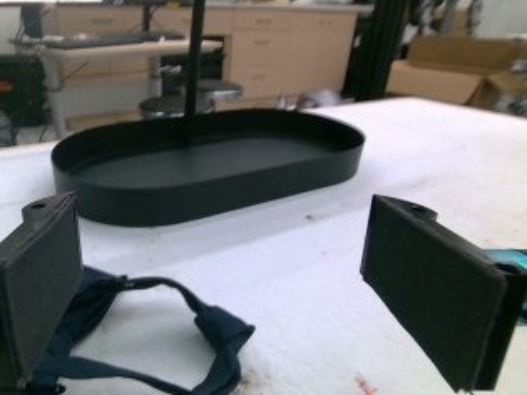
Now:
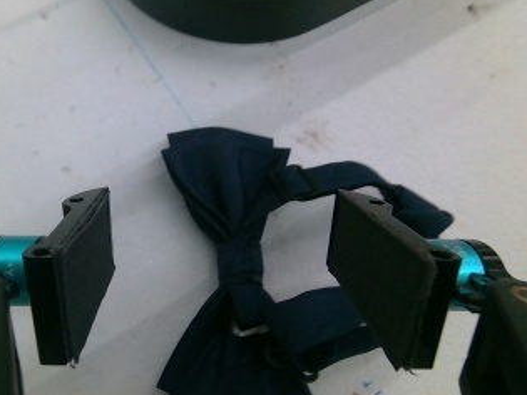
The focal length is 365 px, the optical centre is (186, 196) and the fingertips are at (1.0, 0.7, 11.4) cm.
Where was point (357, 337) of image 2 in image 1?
out of view
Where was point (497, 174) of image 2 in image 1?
[323, 315]
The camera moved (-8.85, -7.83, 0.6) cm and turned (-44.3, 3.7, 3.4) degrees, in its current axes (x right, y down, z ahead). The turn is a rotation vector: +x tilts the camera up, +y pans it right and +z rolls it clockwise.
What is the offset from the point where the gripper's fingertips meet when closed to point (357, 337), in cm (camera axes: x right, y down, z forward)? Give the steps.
Match in image 1: out of view, so can't triangulate
Depth by eye ≈ 11.3 cm
Right of the camera = (x - centre x) · depth / focal length = (357 - 186) · 11.3 / 365 = 5.3 cm
Down from the camera = (y - centre y) · depth / focal length = (337 - 196) · 11.3 / 365 = 4.4 cm
Offset = (right, down, depth) - fingertips = (5.3, 4.4, 11.3) - (1.0, 0.7, 11.4) = (4.3, 3.7, -0.1) cm
If I closed now, would that point be between the fingertips? no
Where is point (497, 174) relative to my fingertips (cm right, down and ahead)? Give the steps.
Match in image 1: (323, 315)
Lens distortion: small
With the camera's turn undone = (323, 315) rotated by (44.3, -3.7, -3.4) degrees = (302, 8)
Parallax in x = 302 - 497 = -195 px
Pixels from centre = 302 - 186 = 116 px
Depth = (focal length · move right - pixels from centre · move ahead) / parallax = (365 · (-8.85) - 116 · 0.6) / (-195) = (-3230.25 - 69.6) / (-195) = -3299.85 / (-195) = 16.9 cm
Right of the camera ≈ 14.6 cm
Down from the camera ≈ -1.0 cm
Offset = (right, down, depth) - fingertips = (14.6, -1.0, 16.9) - (1.0, 0.7, 11.4) = (13.6, -1.7, 5.5) cm
If I closed now, would that point be between the fingertips? no
